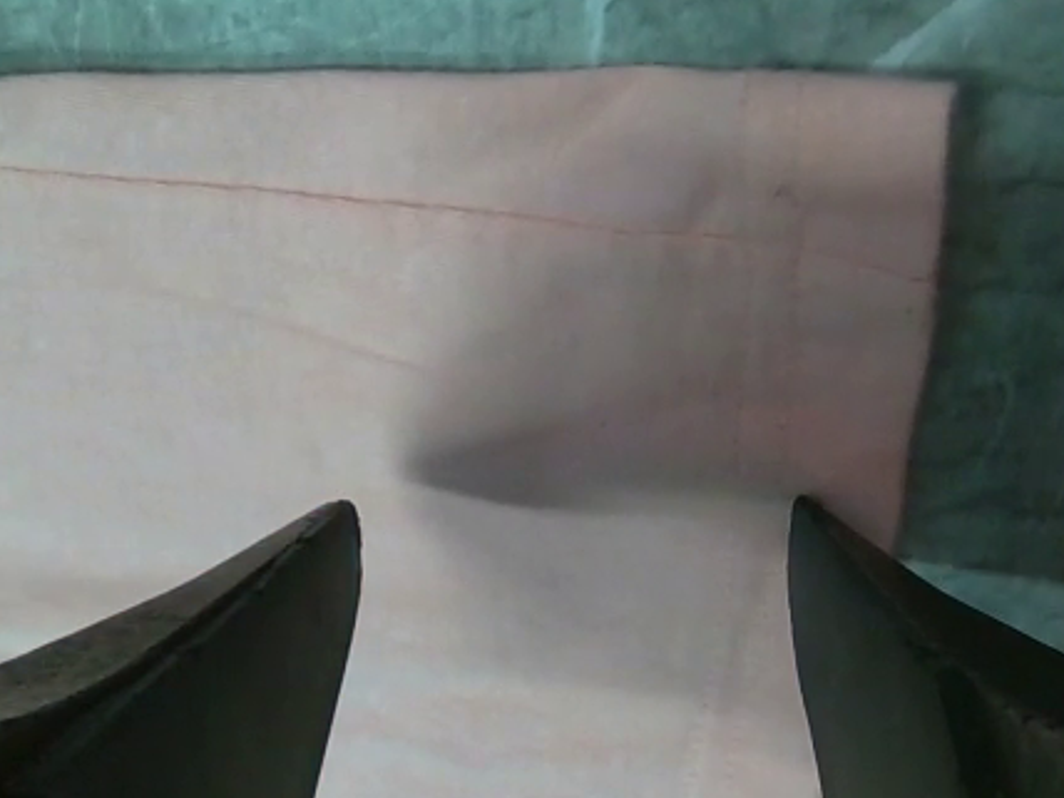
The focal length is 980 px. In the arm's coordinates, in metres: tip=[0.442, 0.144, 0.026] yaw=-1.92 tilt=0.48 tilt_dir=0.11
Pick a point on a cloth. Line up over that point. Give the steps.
Cloth: at (565, 321)
Spot straight below the gripper: (586, 493)
Error right in the picture ≈ -0.002 m
Error up in the picture ≈ 0.029 m
Picture right, in the arm's axes = (cos(yaw), sin(yaw)) = (cos(-1.92), sin(-1.92)) = (-0.342, -0.940)
Picture up, in the arm's axes = (-sin(yaw), cos(yaw)) = (0.940, -0.342)
Move = error right × picture right + error up × picture up = -0.002 × (-0.342, -0.940) + 0.029 × (0.940, -0.342) = (0.028, -0.008) m
New position = tip + move = (0.442, 0.144) + (0.028, -0.008) = (0.470, 0.136) m
Distance to move = √(0.028² + (-0.008)²) = 0.029 m
Lined up to begin with (within 0.02 m)? 0.029 ≥ 0.02, so no
